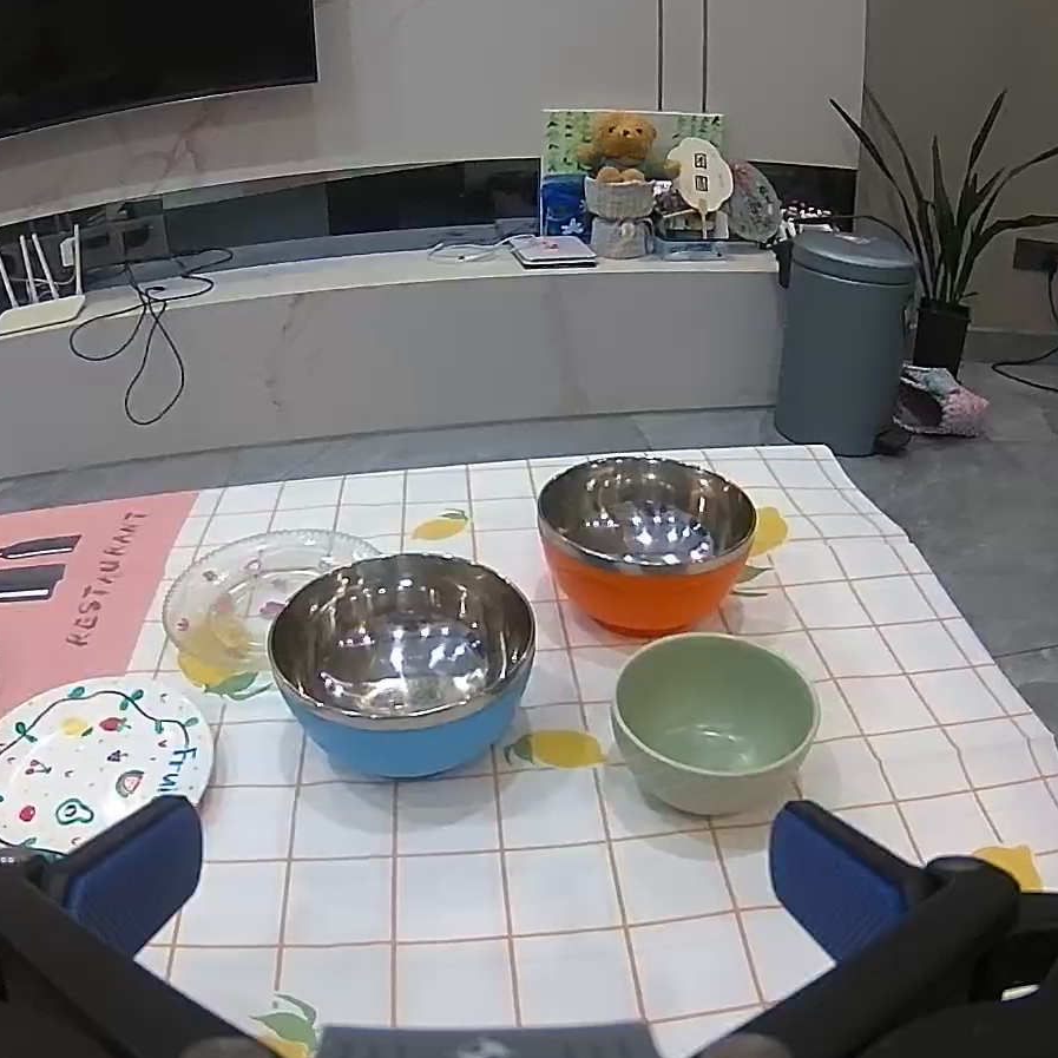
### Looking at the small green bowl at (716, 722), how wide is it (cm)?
about 9.9 centimetres

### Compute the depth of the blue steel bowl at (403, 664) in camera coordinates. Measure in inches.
about 17.8 inches

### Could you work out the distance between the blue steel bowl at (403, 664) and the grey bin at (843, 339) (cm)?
about 135.5 centimetres

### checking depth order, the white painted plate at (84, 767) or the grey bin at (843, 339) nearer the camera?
the white painted plate

